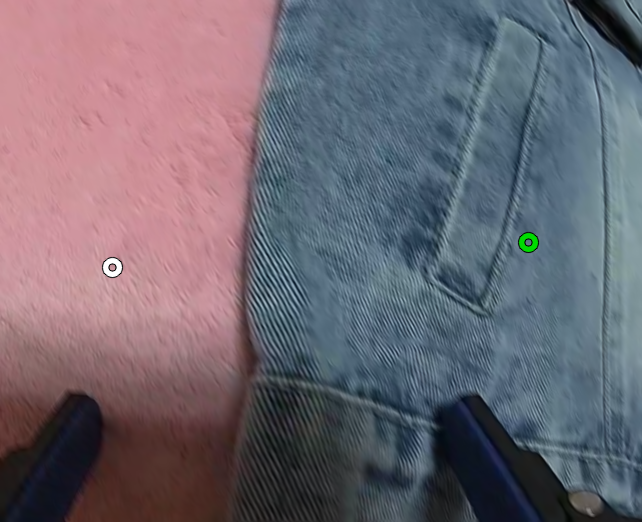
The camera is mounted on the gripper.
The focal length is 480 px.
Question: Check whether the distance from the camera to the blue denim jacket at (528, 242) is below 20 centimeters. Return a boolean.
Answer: True

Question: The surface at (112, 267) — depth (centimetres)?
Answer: 11.0 centimeters

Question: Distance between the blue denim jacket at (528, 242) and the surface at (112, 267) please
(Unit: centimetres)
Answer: 13.1 centimeters

